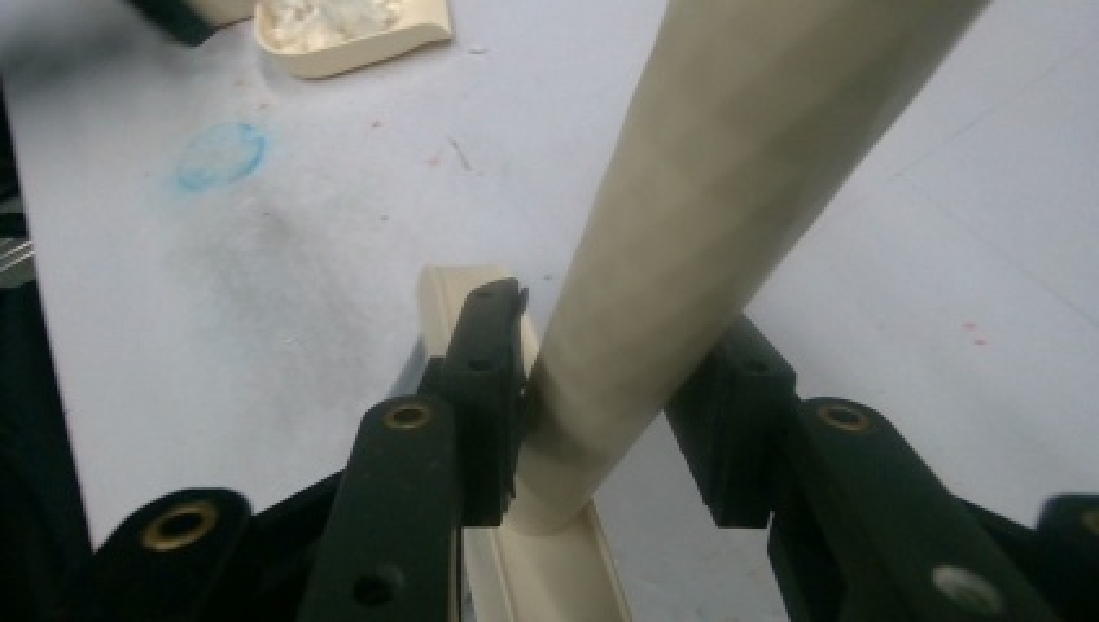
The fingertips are 0.099 m off the tabletop.
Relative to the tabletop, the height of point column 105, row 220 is 0.000 m.
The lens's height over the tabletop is 0.204 m.
